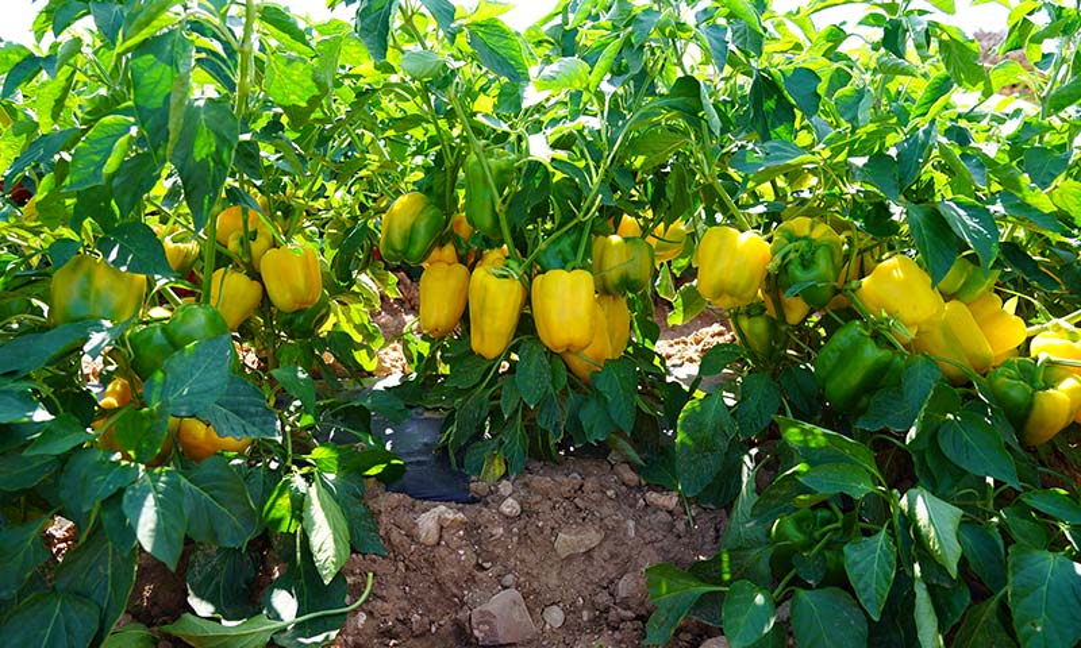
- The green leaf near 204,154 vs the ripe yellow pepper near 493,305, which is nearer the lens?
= green leaf
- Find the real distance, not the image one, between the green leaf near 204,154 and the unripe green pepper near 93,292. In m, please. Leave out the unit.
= 0.24
